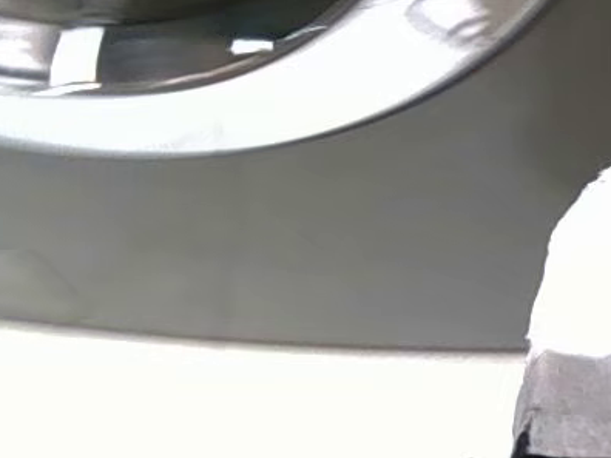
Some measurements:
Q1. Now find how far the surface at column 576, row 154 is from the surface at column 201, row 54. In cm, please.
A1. ~20.1 cm

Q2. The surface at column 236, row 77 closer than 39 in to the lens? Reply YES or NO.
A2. YES

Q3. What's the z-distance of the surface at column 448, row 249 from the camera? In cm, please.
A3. ~64.5 cm

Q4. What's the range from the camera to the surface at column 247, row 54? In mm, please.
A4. ~493 mm

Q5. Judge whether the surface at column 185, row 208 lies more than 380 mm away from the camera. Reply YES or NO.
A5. YES

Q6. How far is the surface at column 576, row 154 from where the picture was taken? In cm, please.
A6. ~53.5 cm

